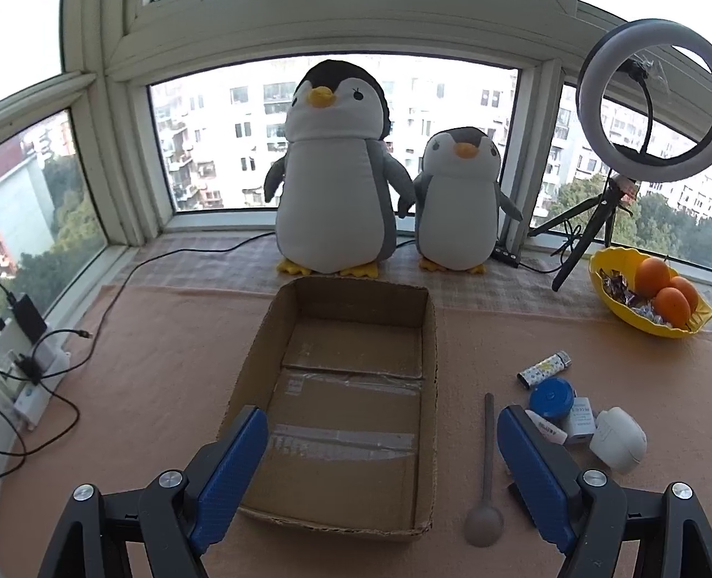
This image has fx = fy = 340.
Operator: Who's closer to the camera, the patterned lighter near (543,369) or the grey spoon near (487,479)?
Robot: The grey spoon.
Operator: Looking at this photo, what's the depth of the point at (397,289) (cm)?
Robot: ~37.5 centimeters.
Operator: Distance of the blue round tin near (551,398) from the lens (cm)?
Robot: ~29.4 centimeters.
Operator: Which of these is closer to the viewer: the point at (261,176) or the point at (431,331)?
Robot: The point at (431,331).
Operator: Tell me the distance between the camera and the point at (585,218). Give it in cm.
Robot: ~46.4 centimeters.
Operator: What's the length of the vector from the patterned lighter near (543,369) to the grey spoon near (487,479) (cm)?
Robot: ~15.4 centimeters.
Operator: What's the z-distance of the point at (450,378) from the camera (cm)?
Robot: ~34.9 centimeters.
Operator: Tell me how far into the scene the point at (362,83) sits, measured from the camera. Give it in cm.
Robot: ~37.8 centimeters.
